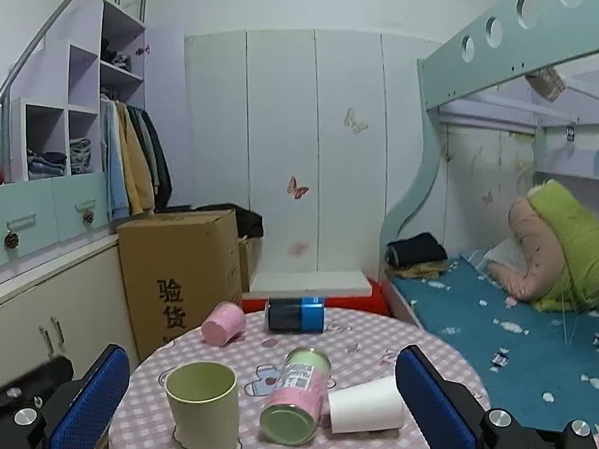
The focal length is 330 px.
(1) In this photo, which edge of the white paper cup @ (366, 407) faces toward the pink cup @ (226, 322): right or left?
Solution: left
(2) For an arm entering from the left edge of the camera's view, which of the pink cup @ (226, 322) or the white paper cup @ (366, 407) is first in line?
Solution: the pink cup
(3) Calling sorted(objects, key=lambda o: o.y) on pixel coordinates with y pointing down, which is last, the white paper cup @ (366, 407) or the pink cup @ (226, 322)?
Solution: the white paper cup
